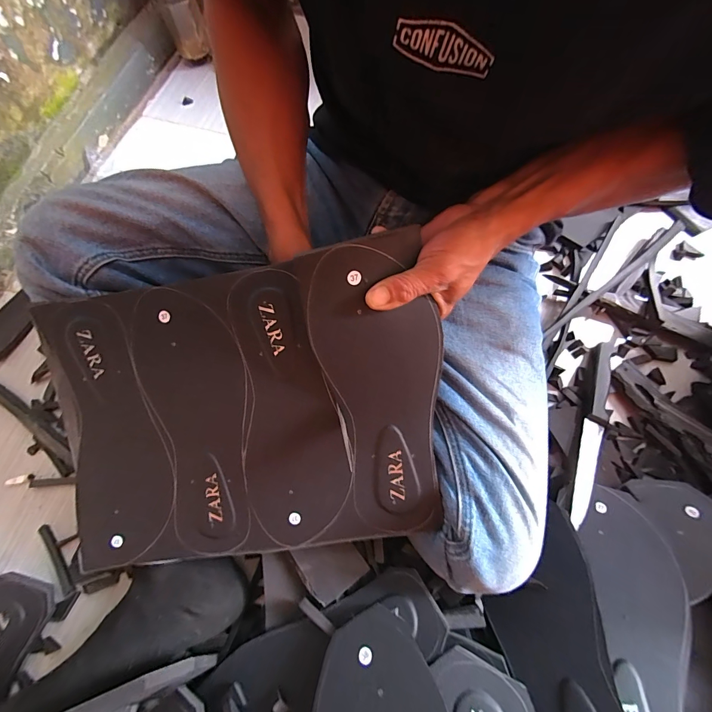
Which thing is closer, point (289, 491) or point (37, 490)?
point (289, 491)

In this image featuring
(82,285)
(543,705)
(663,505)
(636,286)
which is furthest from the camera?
(636,286)

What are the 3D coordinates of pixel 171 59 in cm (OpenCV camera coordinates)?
(-37.3, -59.7, 68.4)

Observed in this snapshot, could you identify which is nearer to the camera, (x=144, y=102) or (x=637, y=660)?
(x=637, y=660)

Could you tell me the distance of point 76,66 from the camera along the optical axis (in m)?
0.574

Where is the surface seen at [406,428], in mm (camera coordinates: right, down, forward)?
(44, 63, 292)

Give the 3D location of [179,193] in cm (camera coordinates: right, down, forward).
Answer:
(-18.4, -16.9, 35.1)

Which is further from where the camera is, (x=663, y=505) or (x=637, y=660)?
(x=663, y=505)

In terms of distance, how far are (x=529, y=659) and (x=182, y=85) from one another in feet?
3.265

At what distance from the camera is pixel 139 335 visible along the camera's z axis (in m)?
0.303

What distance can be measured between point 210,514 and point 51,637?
0.831 ft

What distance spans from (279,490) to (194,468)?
83mm

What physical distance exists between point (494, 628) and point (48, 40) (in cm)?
98.6

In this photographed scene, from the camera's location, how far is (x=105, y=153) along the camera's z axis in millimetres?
596

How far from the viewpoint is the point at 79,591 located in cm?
37.3

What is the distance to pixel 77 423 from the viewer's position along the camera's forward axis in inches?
12.50

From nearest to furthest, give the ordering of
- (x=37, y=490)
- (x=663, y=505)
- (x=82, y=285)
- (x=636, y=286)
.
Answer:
(x=82, y=285) < (x=663, y=505) < (x=37, y=490) < (x=636, y=286)

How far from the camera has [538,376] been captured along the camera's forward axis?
0.336 m

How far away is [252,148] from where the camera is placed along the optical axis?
295mm

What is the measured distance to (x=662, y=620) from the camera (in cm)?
28.9

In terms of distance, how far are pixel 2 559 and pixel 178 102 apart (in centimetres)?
76.5

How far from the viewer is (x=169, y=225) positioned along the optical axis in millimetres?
341

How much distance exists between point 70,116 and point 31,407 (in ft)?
1.628
